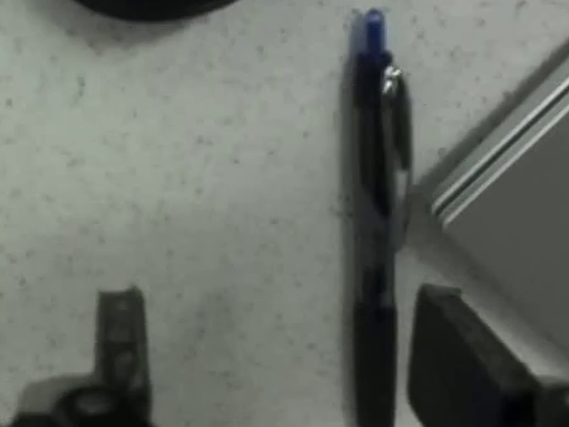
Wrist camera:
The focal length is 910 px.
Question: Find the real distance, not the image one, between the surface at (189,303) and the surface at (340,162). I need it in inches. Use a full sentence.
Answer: Measured in 3D, the distance from the surface at (189,303) to the surface at (340,162) is 2.1 inches.

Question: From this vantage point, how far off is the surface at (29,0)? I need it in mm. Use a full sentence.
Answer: The camera is separated from the surface at (29,0) by 188 millimetres.

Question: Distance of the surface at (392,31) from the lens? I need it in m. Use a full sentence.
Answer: Measured from the camera, the surface at (392,31) is 0.222 metres away.

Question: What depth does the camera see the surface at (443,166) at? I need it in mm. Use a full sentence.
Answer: The camera sees the surface at (443,166) at a depth of 245 millimetres.

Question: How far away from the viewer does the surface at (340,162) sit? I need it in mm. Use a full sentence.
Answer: In this image, the depth of the surface at (340,162) is roughly 233 millimetres.

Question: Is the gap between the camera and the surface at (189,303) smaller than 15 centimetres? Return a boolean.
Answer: false

